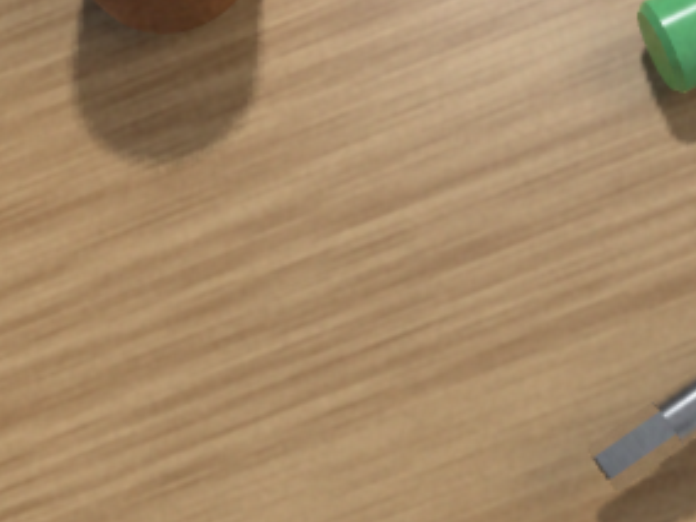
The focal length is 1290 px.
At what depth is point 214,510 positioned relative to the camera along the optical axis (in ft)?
0.57

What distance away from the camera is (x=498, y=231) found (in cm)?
17.5

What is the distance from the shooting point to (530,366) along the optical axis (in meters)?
0.17

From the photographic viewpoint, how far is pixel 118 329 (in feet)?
0.60

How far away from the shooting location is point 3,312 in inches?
7.38

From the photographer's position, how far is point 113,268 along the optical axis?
185 mm

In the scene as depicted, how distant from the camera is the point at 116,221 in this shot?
0.612ft
